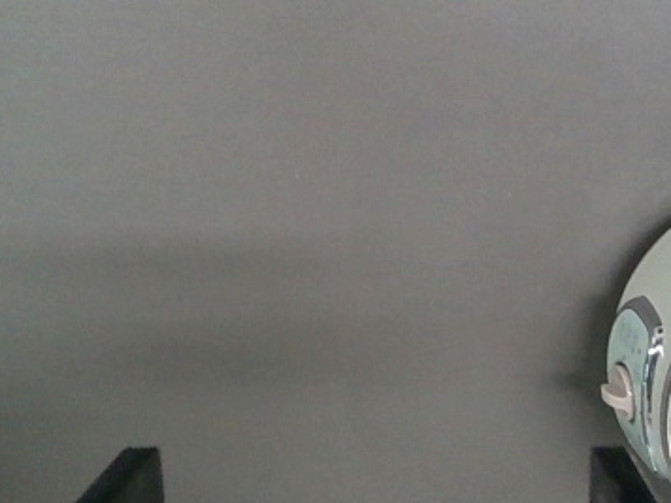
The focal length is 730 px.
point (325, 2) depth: 52cm.
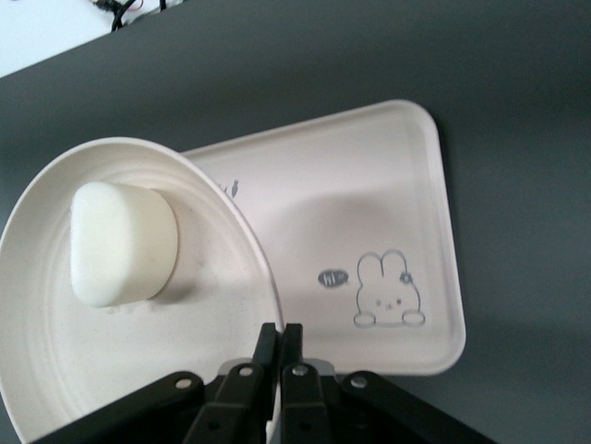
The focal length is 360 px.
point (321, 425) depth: 9cm.
